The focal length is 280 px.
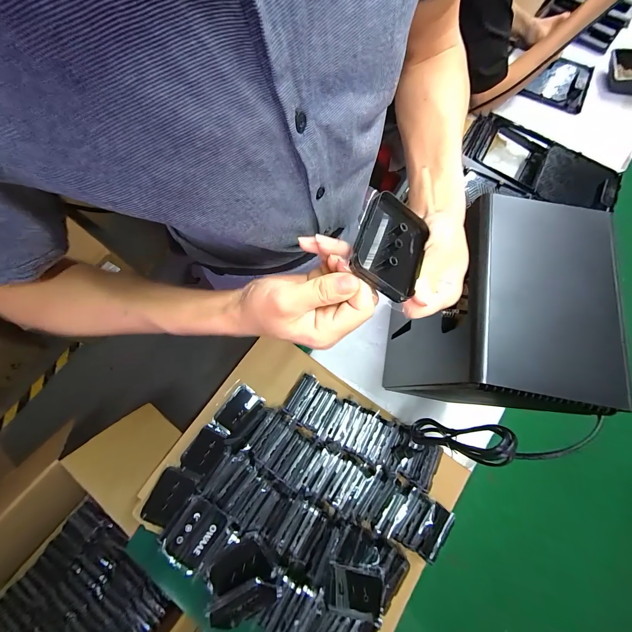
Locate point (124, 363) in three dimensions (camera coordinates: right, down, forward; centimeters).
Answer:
(-92.0, 23.0, 133.7)

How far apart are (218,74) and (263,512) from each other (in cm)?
55.2

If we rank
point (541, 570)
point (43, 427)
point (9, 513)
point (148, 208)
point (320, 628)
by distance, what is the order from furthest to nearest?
point (43, 427)
point (541, 570)
point (9, 513)
point (320, 628)
point (148, 208)

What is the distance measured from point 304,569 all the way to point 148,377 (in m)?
1.236

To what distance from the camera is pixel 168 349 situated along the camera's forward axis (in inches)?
59.03

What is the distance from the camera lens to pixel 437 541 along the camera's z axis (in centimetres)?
45.0

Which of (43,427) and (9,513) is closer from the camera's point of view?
(9,513)

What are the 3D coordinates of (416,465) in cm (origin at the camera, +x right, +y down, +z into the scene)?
(17.5, 26.0, 48.3)

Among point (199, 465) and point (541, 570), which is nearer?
point (199, 465)

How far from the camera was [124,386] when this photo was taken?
128.0 centimetres

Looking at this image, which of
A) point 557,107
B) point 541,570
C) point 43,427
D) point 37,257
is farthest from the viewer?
point 43,427

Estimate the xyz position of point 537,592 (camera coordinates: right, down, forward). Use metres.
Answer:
(0.519, 0.649, 0.653)

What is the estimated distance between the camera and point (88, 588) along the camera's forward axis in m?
0.696

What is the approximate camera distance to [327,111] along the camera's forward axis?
20.1 centimetres

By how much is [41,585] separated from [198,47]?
1.148m

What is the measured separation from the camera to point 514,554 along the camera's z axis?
0.718 m

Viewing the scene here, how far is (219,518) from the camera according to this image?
446 millimetres

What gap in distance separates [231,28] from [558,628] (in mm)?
1097

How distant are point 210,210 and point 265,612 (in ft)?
1.880

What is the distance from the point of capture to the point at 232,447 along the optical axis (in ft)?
1.549

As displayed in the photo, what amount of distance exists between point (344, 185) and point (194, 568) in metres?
0.580

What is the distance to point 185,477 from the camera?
494mm

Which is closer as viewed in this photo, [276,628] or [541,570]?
[276,628]
